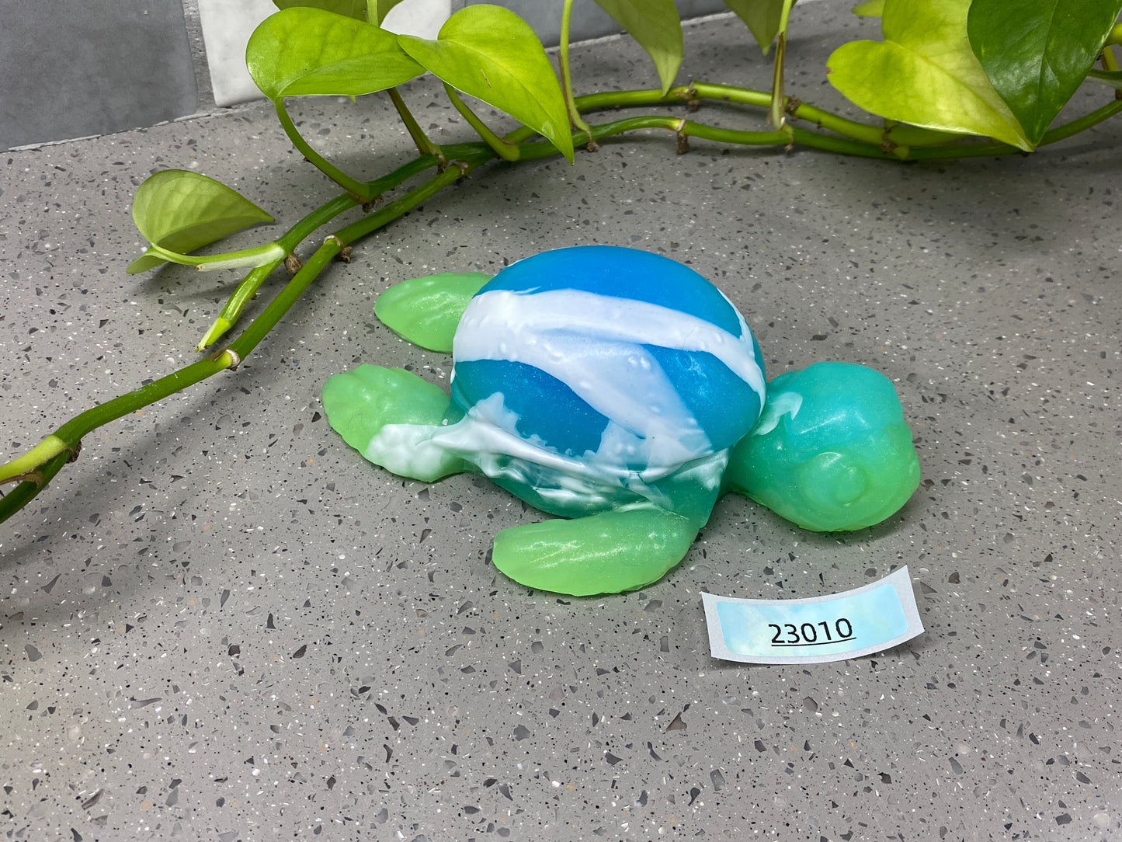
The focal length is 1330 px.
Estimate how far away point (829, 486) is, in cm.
26.6
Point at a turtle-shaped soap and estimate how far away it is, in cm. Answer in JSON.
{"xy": [620, 412], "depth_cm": 26.0}
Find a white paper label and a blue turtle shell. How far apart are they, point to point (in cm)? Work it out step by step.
White paper label: pixel (814, 623), depth ≈ 26.7 cm
Blue turtle shell: pixel (605, 380), depth ≈ 26.0 cm
Offset across the image ≈ 6.4 cm
Depth offset = 26.7 - 26.0 = 0.7 cm
Distance = √(offset across the image² + depth offset²) = √(6.4² + 0.7²) = 6.4 cm
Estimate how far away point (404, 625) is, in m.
0.270
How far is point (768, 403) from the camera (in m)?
0.276
